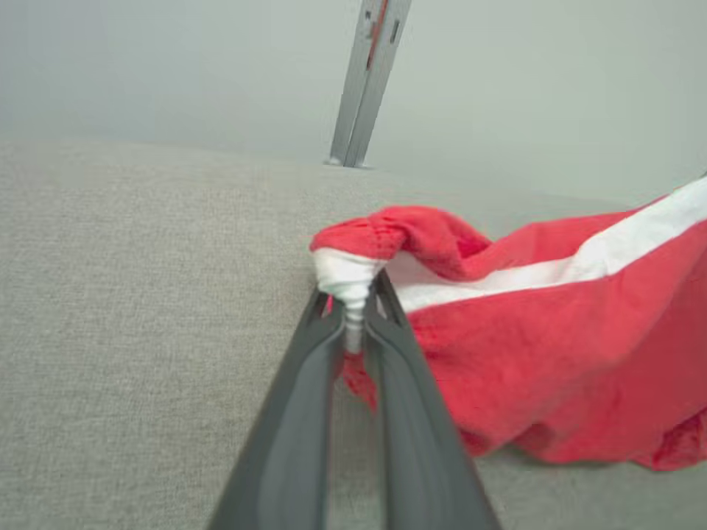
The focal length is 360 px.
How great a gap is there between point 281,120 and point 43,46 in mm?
381

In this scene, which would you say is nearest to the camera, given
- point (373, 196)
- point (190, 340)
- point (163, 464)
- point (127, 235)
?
point (163, 464)

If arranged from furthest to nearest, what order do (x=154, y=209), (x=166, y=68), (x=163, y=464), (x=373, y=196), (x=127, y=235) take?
(x=166, y=68) → (x=373, y=196) → (x=154, y=209) → (x=127, y=235) → (x=163, y=464)

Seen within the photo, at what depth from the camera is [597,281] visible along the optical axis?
151mm

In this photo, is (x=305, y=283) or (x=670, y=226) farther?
(x=305, y=283)

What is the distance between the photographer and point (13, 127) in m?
0.565

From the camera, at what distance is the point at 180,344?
0.643 ft

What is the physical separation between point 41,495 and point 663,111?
1172 millimetres

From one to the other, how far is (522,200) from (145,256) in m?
0.435

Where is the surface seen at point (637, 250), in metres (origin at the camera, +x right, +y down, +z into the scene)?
(0.128, -0.007, 0.162)

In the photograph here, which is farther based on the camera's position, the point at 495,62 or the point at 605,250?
the point at 495,62

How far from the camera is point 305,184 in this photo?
0.361 meters

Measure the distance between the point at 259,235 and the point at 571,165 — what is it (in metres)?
0.869

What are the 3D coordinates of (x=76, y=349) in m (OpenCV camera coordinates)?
(-0.144, 0.044, 0.180)

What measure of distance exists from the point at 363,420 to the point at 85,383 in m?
0.140

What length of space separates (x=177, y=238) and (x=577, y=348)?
24.9 cm

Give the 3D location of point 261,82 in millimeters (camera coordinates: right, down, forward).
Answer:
(-160, -318, 606)

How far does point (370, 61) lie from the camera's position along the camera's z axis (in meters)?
0.622

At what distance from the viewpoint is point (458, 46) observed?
0.631 meters

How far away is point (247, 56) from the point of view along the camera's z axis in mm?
574

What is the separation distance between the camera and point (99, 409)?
6.44 inches

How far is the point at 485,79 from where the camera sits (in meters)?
0.681

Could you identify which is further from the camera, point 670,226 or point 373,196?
point 373,196
